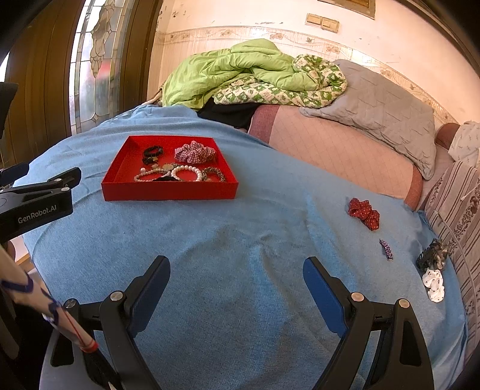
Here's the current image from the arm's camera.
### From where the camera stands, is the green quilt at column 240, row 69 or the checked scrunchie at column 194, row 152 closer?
checked scrunchie

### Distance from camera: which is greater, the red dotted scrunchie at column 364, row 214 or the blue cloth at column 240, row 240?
red dotted scrunchie

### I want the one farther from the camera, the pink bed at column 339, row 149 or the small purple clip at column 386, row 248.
pink bed

